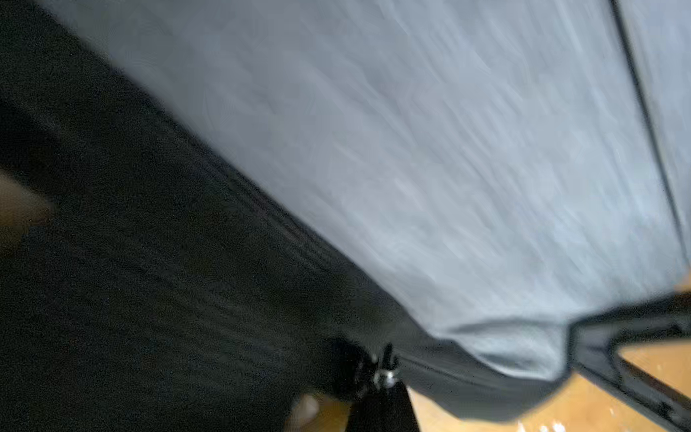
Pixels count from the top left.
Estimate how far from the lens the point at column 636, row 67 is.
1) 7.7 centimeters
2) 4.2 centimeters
1
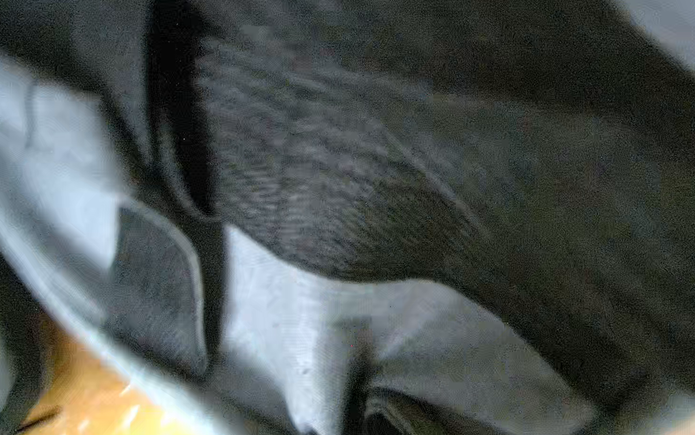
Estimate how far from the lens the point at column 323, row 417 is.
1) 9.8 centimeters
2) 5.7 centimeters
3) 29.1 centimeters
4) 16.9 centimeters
1
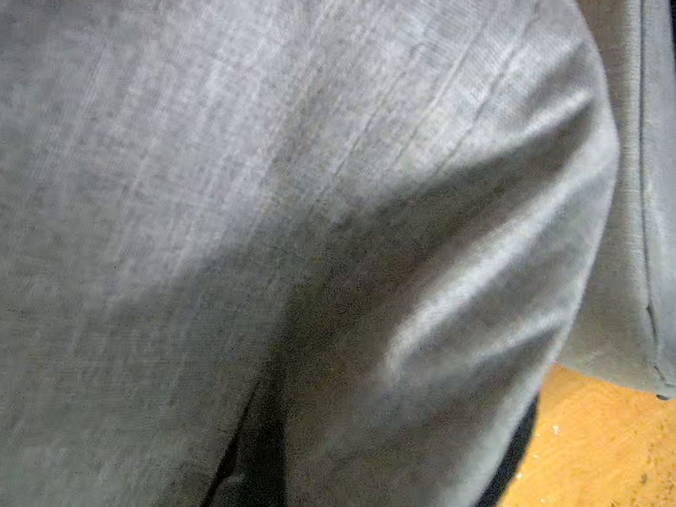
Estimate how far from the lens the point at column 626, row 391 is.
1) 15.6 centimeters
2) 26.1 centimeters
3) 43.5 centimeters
3
